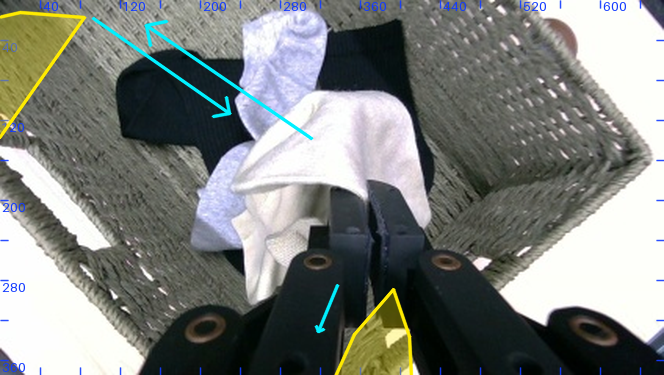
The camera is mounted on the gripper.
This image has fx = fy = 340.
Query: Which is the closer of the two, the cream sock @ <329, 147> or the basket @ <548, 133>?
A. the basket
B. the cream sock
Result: B.
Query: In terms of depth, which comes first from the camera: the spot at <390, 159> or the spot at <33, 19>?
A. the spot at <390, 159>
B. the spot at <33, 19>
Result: A.
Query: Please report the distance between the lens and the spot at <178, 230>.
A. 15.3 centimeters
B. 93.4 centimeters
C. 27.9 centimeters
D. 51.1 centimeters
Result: C.
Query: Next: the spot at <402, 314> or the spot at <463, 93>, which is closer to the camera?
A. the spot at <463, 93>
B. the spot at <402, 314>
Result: B.
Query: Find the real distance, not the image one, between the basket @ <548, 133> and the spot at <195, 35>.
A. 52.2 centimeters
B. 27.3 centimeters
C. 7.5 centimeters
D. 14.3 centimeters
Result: B.
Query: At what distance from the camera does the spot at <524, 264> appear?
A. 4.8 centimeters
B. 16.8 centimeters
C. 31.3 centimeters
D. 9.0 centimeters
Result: B.
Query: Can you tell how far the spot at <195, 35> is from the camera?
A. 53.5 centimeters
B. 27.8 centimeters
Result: B.
